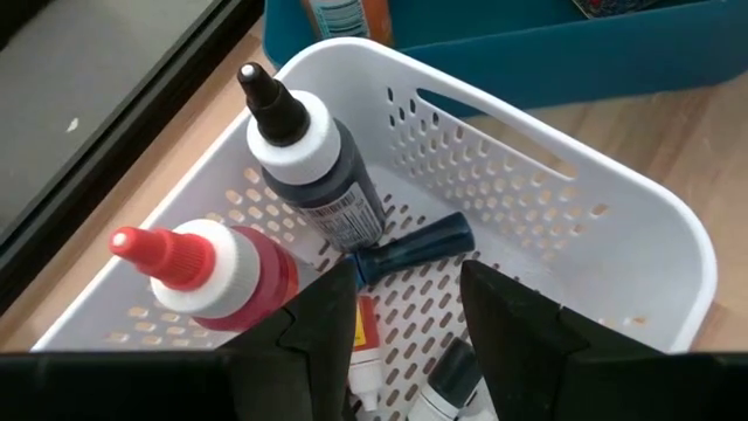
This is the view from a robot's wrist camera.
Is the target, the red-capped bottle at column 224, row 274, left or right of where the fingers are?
left

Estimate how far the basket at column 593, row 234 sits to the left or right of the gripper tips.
right by 2.7in

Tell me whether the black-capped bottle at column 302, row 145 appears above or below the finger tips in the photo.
above

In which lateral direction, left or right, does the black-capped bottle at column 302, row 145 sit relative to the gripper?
left

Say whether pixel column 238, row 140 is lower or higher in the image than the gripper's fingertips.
higher

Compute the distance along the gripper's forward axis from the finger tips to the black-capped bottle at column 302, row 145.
around 0.7in

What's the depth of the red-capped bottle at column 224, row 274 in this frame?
around 4.1in

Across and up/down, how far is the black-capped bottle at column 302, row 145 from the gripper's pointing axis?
left by 1.3in, then up by 1.4in

